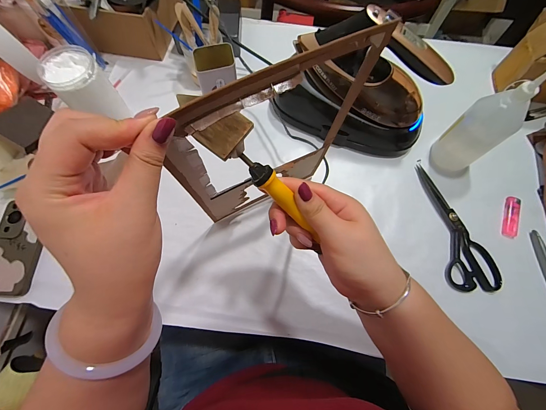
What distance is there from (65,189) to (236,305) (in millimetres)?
328

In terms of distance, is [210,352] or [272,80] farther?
[210,352]

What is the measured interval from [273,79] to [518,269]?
0.540 metres

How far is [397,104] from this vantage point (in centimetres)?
47.7

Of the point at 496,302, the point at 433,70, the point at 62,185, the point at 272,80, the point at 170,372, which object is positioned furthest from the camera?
the point at 170,372

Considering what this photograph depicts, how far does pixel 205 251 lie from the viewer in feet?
1.456

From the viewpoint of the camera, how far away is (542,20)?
0.494 m

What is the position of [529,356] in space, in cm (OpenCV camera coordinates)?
(41.0, 24.2, 40.0)

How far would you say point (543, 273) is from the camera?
1.429 feet

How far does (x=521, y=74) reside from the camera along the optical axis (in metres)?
0.515

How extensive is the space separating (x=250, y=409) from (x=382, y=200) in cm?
38.9

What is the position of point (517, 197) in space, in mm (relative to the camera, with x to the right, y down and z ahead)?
(454, -13, 474)

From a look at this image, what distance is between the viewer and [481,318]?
416 mm

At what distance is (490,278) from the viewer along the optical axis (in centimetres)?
42.8

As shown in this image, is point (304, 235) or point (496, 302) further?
point (496, 302)

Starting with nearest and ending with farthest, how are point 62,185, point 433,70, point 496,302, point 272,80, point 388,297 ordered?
point 62,185 < point 272,80 < point 388,297 < point 433,70 < point 496,302

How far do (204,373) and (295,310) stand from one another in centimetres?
23.2

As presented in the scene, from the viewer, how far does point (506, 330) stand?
414 mm

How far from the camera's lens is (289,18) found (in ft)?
3.406

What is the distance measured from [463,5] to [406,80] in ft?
4.898

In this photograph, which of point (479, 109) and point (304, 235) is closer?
point (304, 235)

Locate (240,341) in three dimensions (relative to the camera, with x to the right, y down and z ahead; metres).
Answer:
(-0.067, 0.275, 0.502)

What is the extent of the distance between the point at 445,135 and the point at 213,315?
52.4 cm
